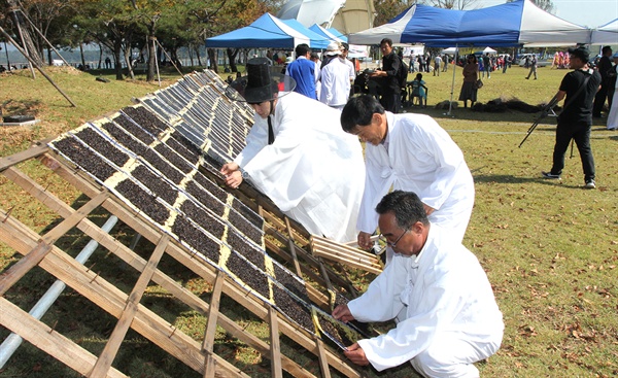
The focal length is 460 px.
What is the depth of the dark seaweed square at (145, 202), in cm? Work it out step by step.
Edges: (118, 183), (167, 218)
Physical size ~ 37.7 cm
Apparent size = sqrt((167 - 118)**2 + (218 - 183)**2) = 60 px
Distance from the camera = focal length * physical size / apparent size = 460 * 37.7 / 60 = 289.0 cm
